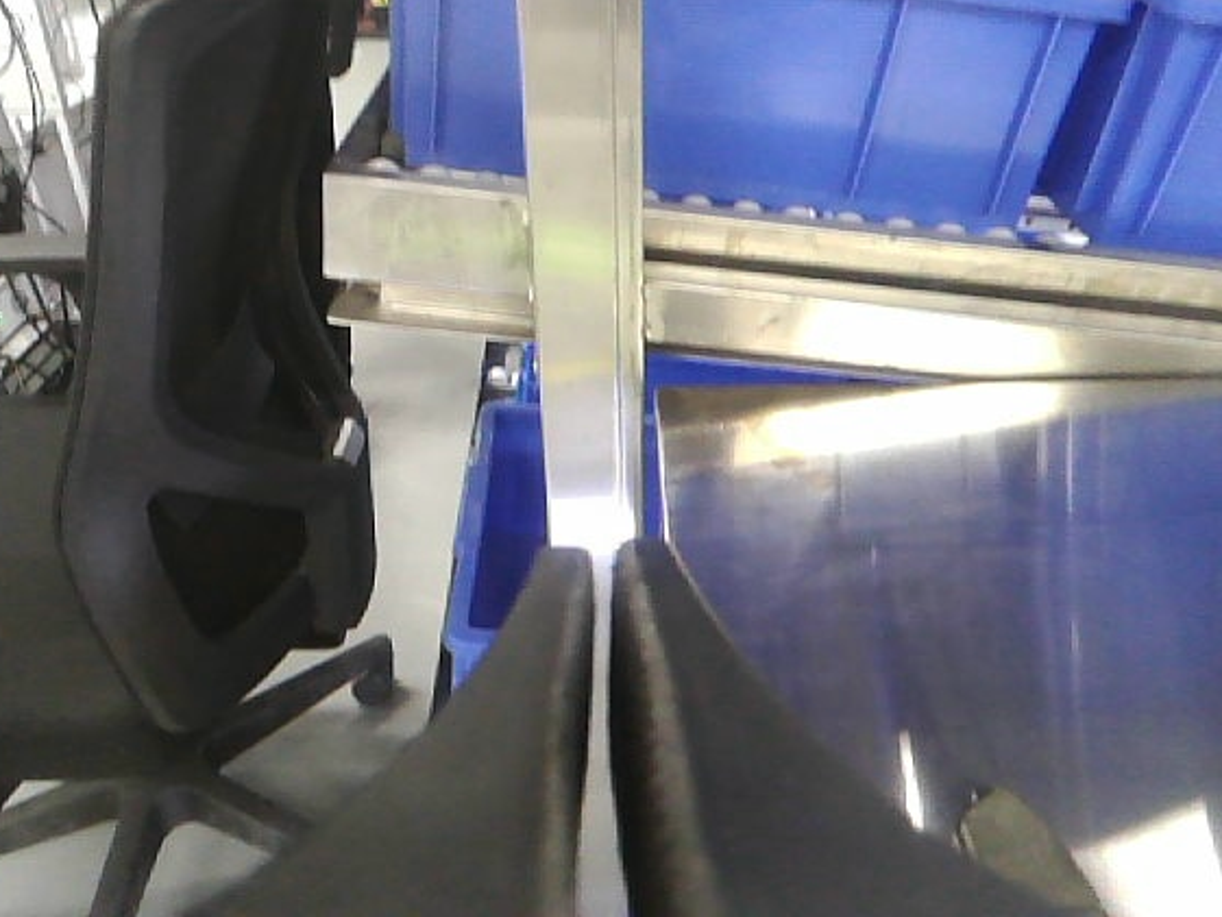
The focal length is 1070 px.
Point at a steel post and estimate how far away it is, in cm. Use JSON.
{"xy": [582, 199], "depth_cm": 58.8}
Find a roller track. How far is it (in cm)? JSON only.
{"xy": [848, 253], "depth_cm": 66.7}
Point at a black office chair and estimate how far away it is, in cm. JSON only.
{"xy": [192, 371], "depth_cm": 82.0}
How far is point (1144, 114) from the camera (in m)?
0.677
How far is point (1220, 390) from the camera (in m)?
0.657
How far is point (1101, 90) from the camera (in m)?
0.707
